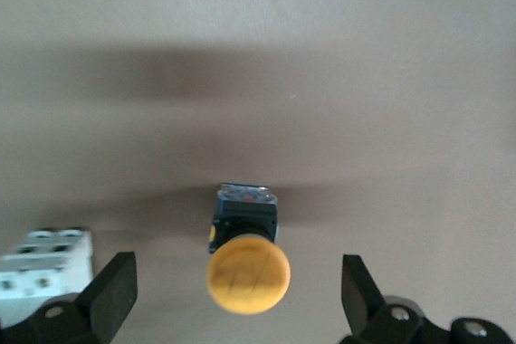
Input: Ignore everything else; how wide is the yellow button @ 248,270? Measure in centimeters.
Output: 4
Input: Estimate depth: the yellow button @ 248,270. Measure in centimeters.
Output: 15
